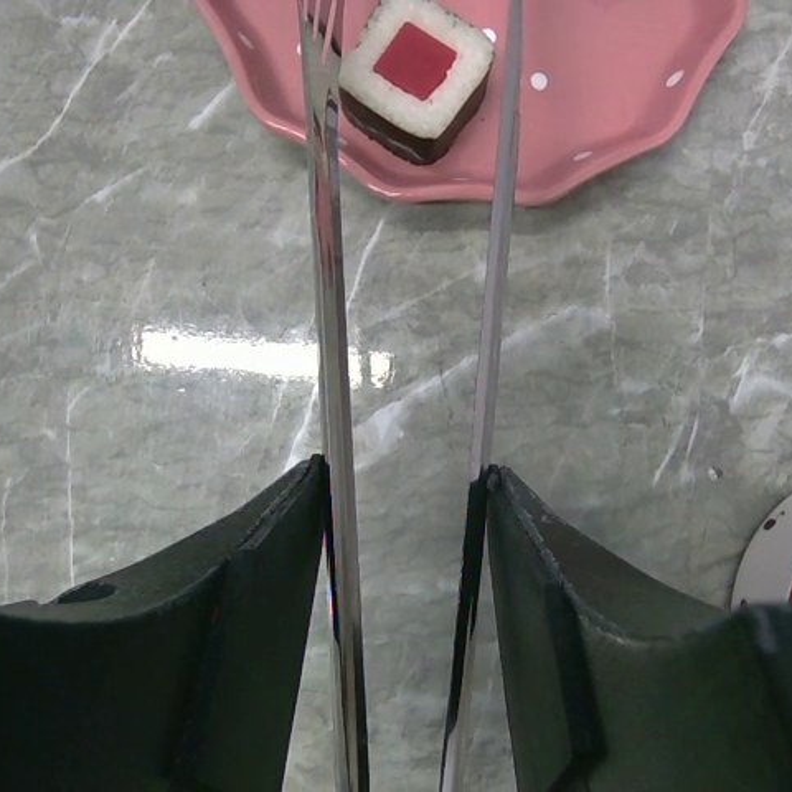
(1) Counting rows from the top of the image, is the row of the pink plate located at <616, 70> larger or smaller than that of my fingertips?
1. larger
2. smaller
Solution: 2
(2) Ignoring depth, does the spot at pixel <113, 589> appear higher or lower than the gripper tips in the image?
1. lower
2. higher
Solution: 1
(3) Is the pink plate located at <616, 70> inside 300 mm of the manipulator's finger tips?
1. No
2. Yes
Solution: 2
